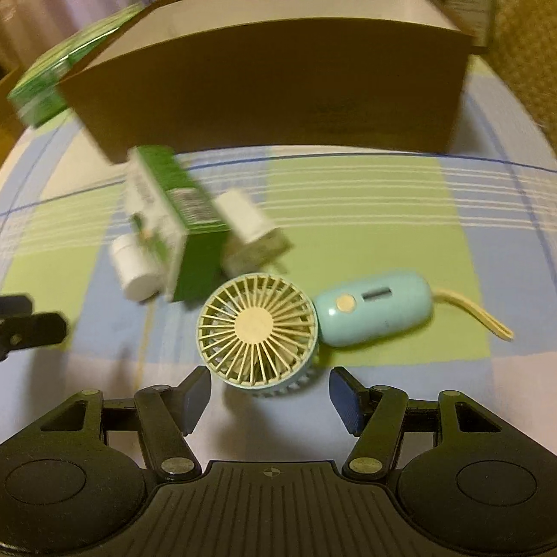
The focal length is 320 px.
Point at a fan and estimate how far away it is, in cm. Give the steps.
Location: (256, 337)
Edge pixels: (204, 305), (311, 358)
Size in pixels = sqrt((311 - 204)^2 + (358 - 305)^2) = 119 px
Actual size ≈ 5.3 cm
Depth = focal length * actual size / size in pixels = 320 * 5.3 / 119 = 14.3 cm
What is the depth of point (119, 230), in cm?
25.7
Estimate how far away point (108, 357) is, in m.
0.207
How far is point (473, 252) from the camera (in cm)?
19.2
